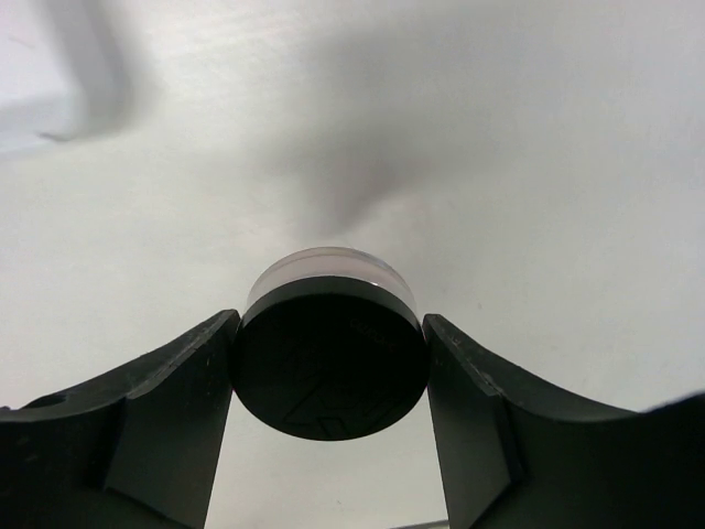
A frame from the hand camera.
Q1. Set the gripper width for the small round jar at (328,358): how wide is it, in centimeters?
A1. 5.6

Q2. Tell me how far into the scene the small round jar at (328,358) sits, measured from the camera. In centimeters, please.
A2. 12.8

